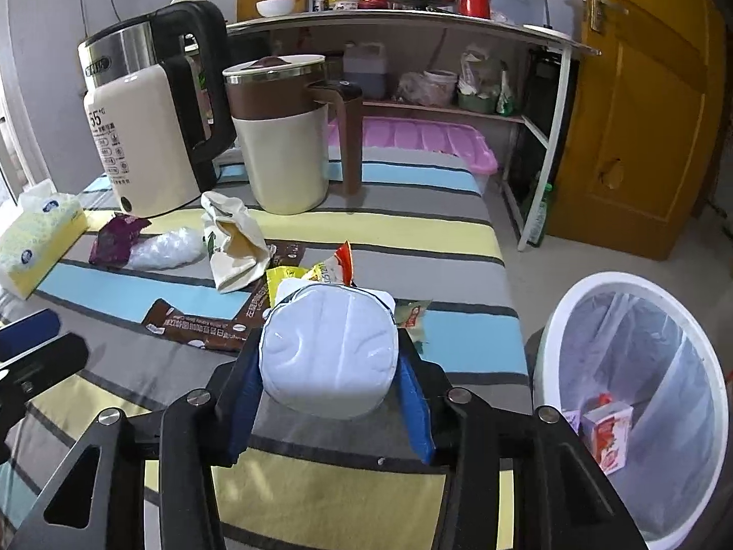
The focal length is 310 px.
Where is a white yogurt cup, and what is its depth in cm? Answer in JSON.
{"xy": [331, 360], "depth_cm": 9.9}
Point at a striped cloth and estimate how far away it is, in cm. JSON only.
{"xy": [403, 233], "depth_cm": 25.4}
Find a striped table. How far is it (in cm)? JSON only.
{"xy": [328, 486], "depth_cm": 11.9}
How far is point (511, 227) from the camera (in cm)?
104.9
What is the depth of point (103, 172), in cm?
114.0
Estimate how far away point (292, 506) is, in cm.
11.2
